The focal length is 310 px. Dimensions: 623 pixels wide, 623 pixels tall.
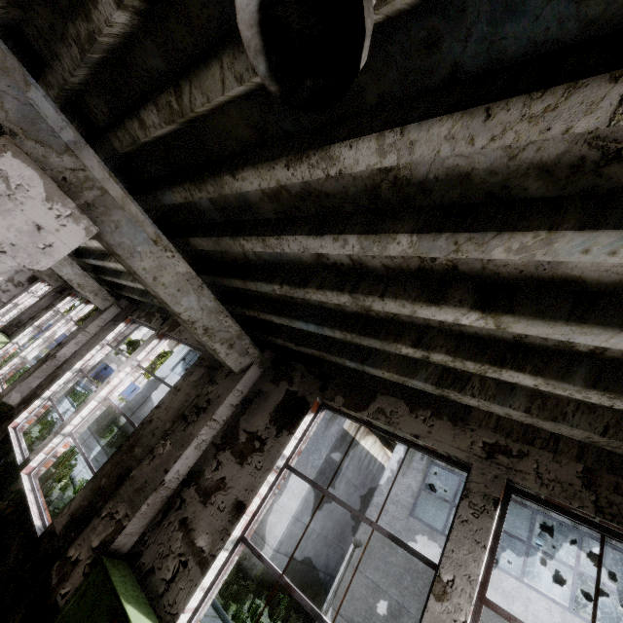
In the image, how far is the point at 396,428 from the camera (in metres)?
3.10

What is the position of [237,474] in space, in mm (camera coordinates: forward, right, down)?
(3477, -831, 1820)

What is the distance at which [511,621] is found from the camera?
203 cm

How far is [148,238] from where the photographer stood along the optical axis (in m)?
3.06

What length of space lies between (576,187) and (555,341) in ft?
3.23

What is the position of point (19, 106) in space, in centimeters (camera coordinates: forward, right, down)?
(230, -215, -151)

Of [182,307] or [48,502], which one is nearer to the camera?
[182,307]

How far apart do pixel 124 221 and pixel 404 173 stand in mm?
2585

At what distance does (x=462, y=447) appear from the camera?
274 centimetres

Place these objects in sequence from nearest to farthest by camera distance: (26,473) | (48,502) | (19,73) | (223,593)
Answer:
(19,73) → (26,473) → (48,502) → (223,593)

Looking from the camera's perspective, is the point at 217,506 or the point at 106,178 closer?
the point at 106,178

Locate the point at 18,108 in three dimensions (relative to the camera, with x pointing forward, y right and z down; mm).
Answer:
(2303, -2162, -1500)

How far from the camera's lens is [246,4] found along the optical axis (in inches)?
36.4

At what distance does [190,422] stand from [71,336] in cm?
600

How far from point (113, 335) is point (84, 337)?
0.87 m

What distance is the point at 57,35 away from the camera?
7.48 ft

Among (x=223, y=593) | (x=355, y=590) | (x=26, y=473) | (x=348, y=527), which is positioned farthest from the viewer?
(x=348, y=527)

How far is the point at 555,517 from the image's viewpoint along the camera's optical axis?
9.47m

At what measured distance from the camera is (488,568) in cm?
225

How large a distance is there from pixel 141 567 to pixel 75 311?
31.1 ft

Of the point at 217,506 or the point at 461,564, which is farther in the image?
the point at 217,506

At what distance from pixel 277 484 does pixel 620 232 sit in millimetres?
3443

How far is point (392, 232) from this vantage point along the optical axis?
67.5 inches
